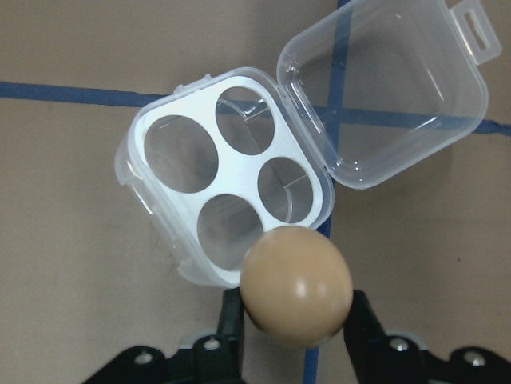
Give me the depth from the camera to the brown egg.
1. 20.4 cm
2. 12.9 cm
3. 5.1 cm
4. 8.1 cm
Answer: 2
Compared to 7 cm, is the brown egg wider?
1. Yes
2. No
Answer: 2
